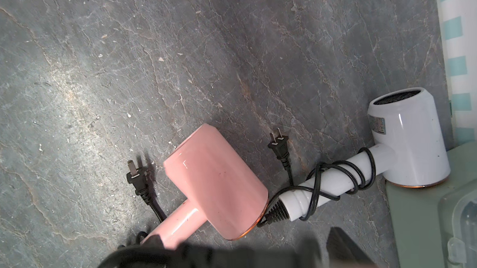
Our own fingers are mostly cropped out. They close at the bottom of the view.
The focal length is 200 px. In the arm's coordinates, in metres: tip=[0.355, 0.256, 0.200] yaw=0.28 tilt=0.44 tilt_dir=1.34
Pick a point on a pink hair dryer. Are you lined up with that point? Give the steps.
Pink hair dryer: pixel (227, 194)
Going straight down, the gripper lands at: (217, 177)
Gap right in the picture ≈ 0.011 m
Gap up in the picture ≈ -0.017 m
Picture right, in the arm's axes = (cos(yaw), sin(yaw)) = (cos(0.28), sin(0.28)) = (0.961, 0.276)
Picture up, in the arm's axes = (-sin(yaw), cos(yaw)) = (-0.276, 0.961)
Move = gap right · picture right + gap up · picture up = 0.011 · (0.961, 0.276) + (-0.017) · (-0.276, 0.961) = (0.015, -0.013) m
New position = tip + move = (0.355, 0.256) + (0.015, -0.013) = (0.370, 0.243) m
Distance to move = √(0.015² + (-0.013)²) = 0.01985 m
Lined up (within 0.02 m)? 0.01985 < 0.02, so yes
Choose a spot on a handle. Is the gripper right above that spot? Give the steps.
Handle: pixel (186, 219)
Going straight down, the gripper lands at: (217, 177)
Gap right in the picture ≈ -0.032 m
Gap up in the picture ≈ -0.052 m
Picture right, in the arm's axes = (cos(yaw), sin(yaw)) = (cos(0.28), sin(0.28)) = (0.961, 0.276)
Picture up, in the arm's axes = (-sin(yaw), cos(yaw)) = (-0.276, 0.961)
Move = gap right · picture right + gap up · picture up = -0.032 · (0.961, 0.276) + (-0.052) · (-0.276, 0.961) = (-0.016, -0.059) m
New position = tip + move = (0.355, 0.256) + (-0.016, -0.059) = (0.339, 0.197) m
Distance to move = √((-0.016)² + (-0.059)²) = 0.061 m
Lined up (within 0.02 m)? 0.061 ≥ 0.02, so no
